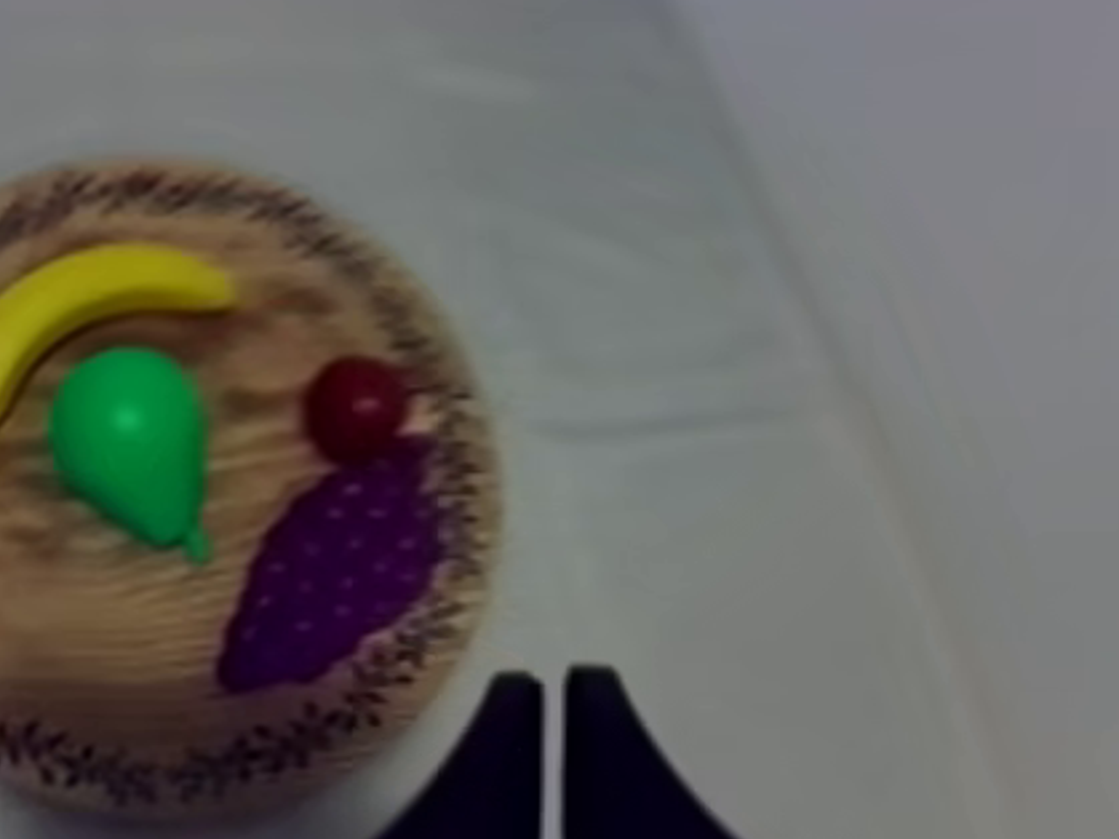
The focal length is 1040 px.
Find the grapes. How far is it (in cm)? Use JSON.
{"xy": [329, 573], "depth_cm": 38.9}
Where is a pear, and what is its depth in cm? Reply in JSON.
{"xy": [132, 444], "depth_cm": 37.2}
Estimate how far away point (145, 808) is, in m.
0.351
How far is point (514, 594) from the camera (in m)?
0.471
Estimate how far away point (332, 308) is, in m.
0.479
